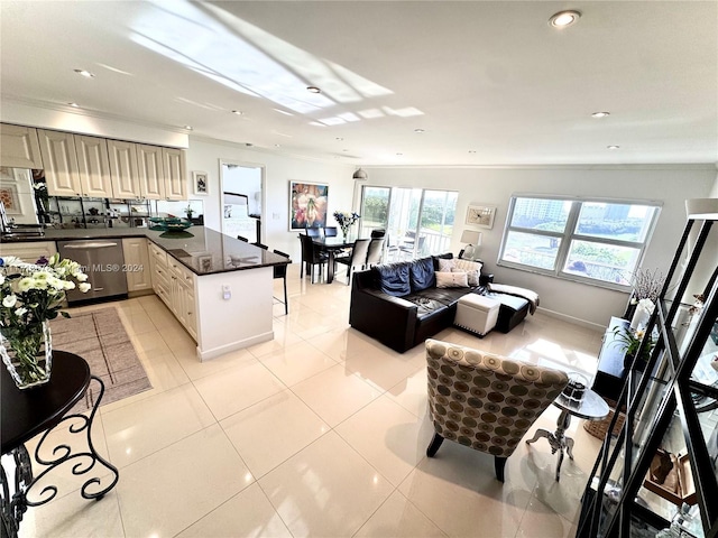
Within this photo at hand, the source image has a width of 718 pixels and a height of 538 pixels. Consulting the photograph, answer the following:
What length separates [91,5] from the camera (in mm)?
1303

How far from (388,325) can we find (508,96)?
2439 mm

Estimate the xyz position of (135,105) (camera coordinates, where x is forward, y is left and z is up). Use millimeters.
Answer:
(2967, 2375, 1732)

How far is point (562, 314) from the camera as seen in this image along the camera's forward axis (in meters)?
4.73

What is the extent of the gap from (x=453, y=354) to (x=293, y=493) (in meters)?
1.28

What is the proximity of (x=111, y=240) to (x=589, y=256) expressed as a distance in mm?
7127

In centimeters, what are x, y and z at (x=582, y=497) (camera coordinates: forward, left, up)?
(175, -140, -143)

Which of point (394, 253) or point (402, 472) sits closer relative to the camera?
point (402, 472)

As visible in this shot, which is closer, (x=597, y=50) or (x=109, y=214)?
(x=597, y=50)

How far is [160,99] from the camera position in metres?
2.66

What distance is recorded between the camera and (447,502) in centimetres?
171

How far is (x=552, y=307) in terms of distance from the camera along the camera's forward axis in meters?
4.82

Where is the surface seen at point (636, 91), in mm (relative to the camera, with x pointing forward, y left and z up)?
(1683, -1671, 1070)

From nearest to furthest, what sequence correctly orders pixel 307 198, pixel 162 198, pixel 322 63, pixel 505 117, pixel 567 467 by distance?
pixel 322 63 → pixel 567 467 → pixel 505 117 → pixel 162 198 → pixel 307 198

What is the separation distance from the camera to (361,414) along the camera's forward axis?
234 cm

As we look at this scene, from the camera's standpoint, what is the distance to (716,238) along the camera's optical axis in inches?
51.8

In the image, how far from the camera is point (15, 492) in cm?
138

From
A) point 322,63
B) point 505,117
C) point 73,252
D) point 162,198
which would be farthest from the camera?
point 162,198

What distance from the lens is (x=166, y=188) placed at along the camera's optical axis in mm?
4312

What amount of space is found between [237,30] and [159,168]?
11.9ft

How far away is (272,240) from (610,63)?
19.6 feet

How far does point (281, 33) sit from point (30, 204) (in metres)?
4.27

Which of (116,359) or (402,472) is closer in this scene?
(402,472)
